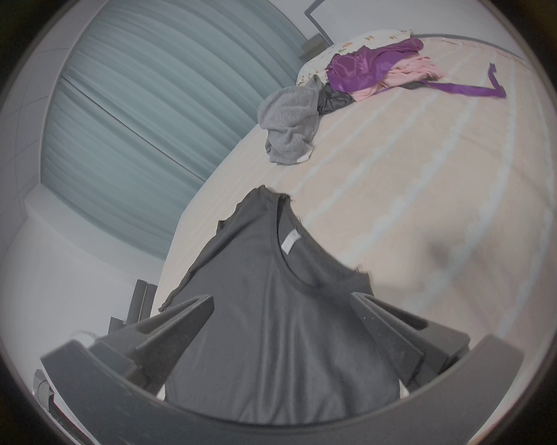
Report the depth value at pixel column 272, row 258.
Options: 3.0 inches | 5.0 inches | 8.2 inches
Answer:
8.2 inches
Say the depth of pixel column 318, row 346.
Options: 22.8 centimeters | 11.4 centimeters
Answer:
11.4 centimeters
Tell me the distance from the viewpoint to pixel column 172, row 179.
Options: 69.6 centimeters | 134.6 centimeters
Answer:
134.6 centimeters
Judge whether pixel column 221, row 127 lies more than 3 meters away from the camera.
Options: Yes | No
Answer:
No
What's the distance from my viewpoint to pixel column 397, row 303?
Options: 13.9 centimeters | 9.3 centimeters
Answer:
9.3 centimeters
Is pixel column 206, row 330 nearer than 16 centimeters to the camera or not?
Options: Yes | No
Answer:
No
